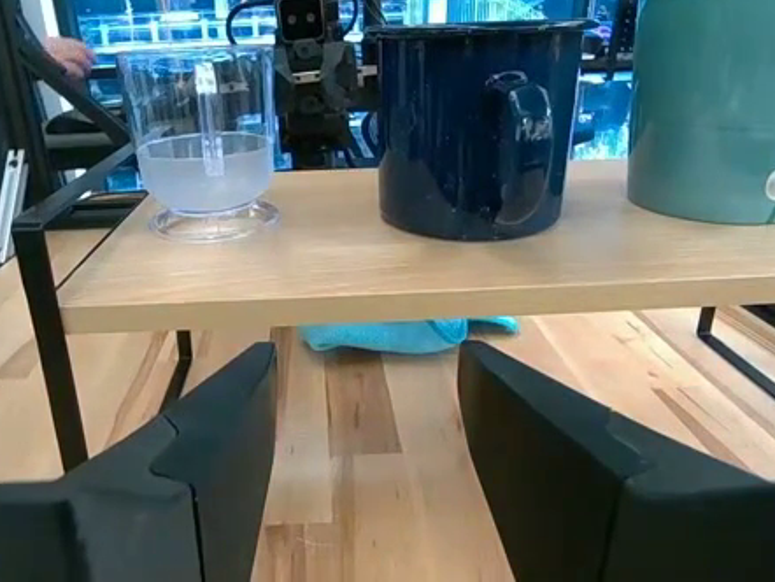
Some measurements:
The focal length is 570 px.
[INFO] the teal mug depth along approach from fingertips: 15.0 cm
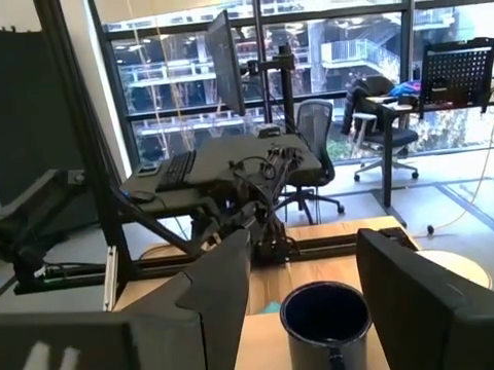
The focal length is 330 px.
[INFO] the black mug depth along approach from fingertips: 23.8 cm
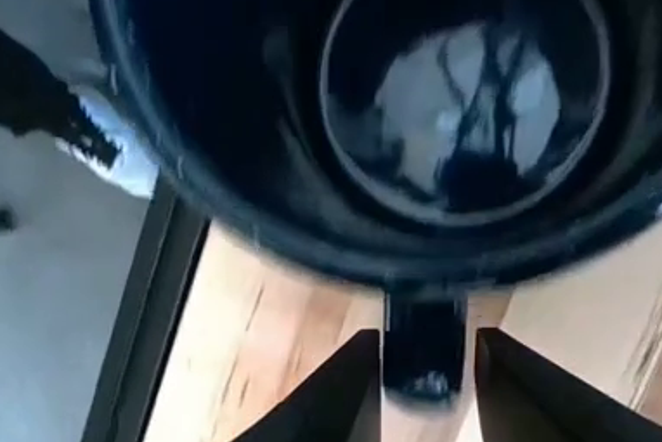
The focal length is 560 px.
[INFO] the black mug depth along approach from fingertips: 5.4 cm
